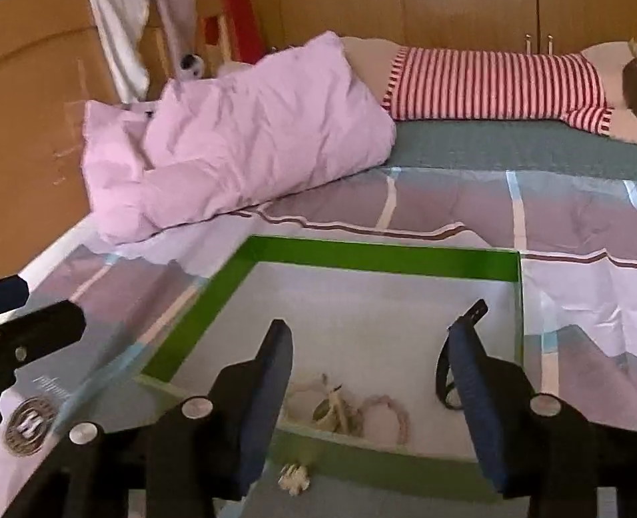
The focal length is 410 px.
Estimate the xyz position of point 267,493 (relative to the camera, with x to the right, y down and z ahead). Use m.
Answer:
(-0.043, 0.174, 0.269)

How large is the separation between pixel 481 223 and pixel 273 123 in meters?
0.362

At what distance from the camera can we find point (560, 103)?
75.0 cm

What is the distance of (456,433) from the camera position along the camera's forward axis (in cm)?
27.9

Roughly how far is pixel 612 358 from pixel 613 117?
2.145 ft

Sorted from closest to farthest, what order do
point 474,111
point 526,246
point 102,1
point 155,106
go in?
point 526,246
point 102,1
point 155,106
point 474,111

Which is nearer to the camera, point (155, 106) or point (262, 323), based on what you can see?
point (262, 323)

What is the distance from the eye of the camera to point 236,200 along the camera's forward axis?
61.9 cm

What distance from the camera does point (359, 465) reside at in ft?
0.778

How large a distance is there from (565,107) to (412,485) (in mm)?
855

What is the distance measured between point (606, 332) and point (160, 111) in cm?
72.9

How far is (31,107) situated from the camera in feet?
1.746

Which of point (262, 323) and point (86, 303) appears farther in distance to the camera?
point (86, 303)

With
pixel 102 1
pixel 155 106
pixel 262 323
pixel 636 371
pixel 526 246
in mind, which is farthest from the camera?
pixel 155 106

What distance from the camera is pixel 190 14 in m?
0.817

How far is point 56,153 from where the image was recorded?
1.974ft

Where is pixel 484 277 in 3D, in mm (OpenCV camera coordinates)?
(152, 18, 358)

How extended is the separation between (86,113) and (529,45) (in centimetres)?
109.2

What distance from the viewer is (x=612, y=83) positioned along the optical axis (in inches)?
26.37

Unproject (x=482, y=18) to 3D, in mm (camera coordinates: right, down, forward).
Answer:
(433, -655, 913)

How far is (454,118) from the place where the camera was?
867 mm

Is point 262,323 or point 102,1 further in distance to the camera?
point 102,1

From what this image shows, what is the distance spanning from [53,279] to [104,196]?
160 mm
